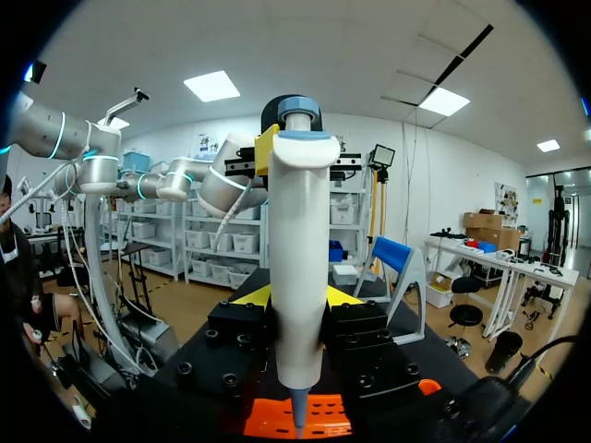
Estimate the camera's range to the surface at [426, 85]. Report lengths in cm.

155.2

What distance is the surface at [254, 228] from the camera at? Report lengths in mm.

2676

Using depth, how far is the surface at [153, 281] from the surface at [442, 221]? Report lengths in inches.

182.4

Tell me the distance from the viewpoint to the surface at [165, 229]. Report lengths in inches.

111.5

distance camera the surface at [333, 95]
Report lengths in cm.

221.8

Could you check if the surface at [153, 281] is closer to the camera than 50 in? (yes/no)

No.

